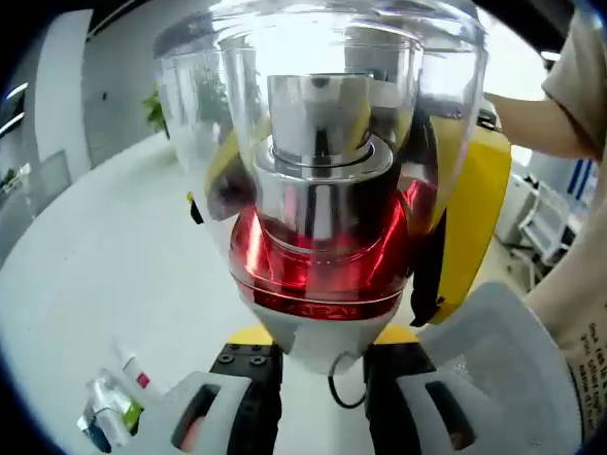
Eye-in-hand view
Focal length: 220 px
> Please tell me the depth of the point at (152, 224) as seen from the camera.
37.2 cm
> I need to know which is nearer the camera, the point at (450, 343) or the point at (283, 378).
The point at (450, 343)
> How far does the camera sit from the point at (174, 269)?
29.2 cm
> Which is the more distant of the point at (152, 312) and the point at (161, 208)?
The point at (161, 208)
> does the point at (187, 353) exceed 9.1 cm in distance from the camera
Yes
